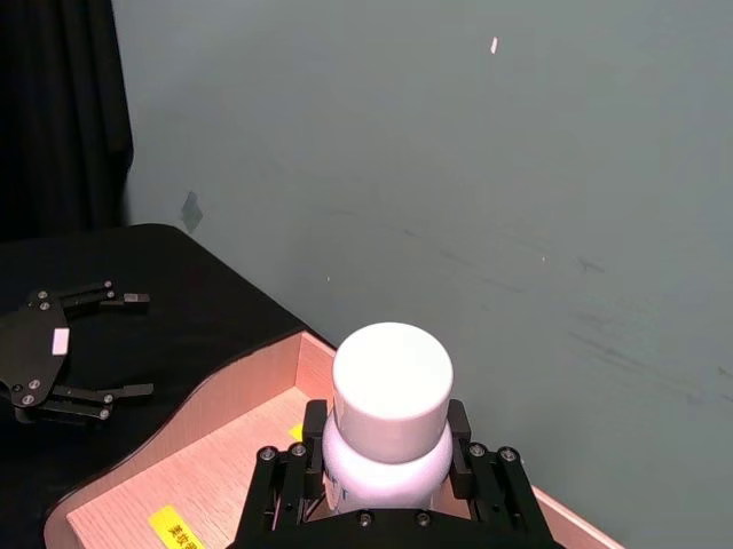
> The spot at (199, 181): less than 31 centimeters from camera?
No.
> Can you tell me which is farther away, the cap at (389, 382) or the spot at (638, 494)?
The spot at (638, 494).
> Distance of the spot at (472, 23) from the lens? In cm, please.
36.4 centimeters.
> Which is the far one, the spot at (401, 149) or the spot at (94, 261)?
The spot at (94, 261).
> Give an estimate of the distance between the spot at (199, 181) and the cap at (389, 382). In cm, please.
69.0 centimeters.
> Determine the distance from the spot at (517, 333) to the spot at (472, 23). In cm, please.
26.6 centimeters.
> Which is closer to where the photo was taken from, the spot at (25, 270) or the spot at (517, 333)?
The spot at (517, 333).
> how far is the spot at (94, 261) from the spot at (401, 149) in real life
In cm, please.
49.7 centimeters.
